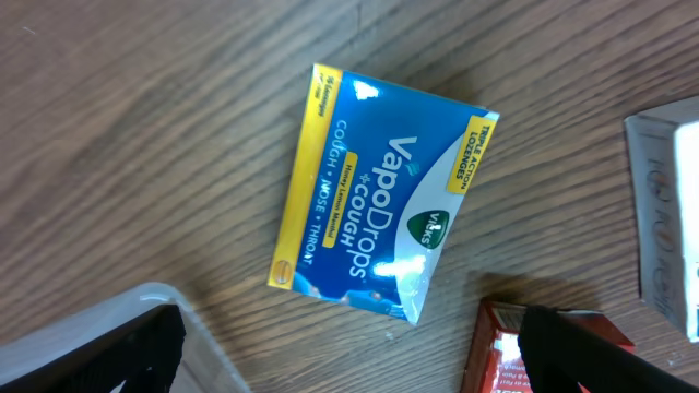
L/R of the red ActiFast box at (496, 372) w.r.t. gripper:
Right.
lateral correction for the white box at (663, 127):
Right.
TCP to the white box at (663, 127) along tool axis:
7.5 centimeters.
fingertip plane to the red ActiFast box at (496, 372):
5.8 centimeters.
